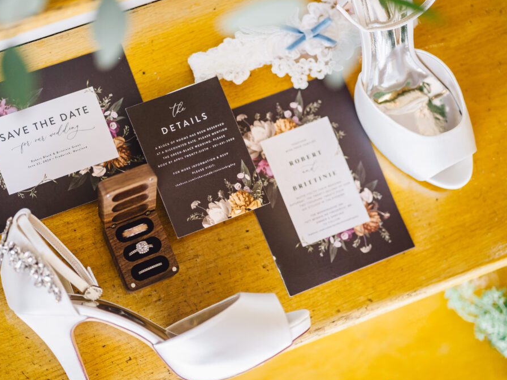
Judge whether the ring box lid seen at (127, 195) lies more than 90 centimetres away from the camera.
1: Yes
2: No
2

Say the depth of the wooden ring box seen at (135, 228).
1: 51.5 centimetres
2: 104.3 centimetres
1

Is the blue bow on garter seen at (310, 33) in excess of 100 centimetres from the lens?
1: Yes
2: No
2

